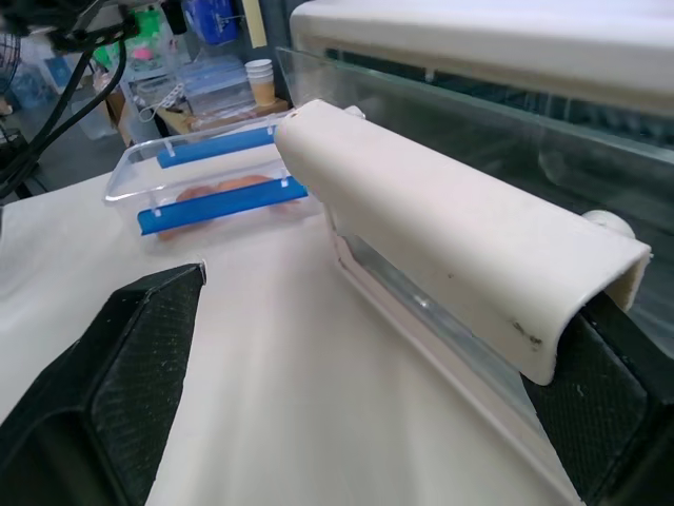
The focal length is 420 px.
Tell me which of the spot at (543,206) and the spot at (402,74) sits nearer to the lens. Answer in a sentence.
Of the spot at (402,74) and the spot at (543,206), the one nearer the lens is the spot at (543,206).
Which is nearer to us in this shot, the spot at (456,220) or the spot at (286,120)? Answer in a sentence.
Depth-wise, of the spot at (456,220) and the spot at (286,120), the nearer is the spot at (456,220).
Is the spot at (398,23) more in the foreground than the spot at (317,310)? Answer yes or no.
Yes.
